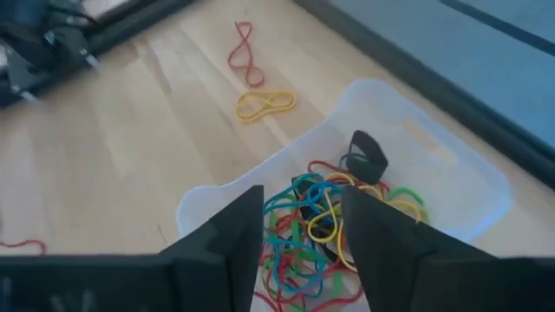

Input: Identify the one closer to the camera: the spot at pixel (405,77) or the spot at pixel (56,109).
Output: the spot at pixel (405,77)
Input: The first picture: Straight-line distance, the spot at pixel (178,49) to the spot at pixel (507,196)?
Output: 44.6 centimetres
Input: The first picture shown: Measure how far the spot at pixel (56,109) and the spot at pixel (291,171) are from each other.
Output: 37.0 centimetres
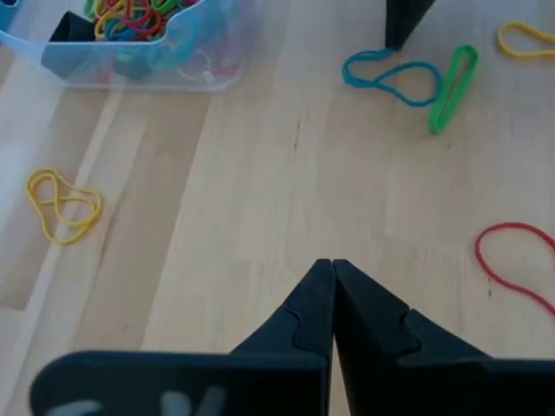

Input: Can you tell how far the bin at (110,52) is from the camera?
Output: 27.0 centimetres
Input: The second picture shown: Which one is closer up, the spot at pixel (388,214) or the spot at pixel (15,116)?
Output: the spot at pixel (388,214)
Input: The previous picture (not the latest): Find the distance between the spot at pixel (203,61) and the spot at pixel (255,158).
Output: 18.7 centimetres
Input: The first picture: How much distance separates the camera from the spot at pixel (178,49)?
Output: 43.1 centimetres
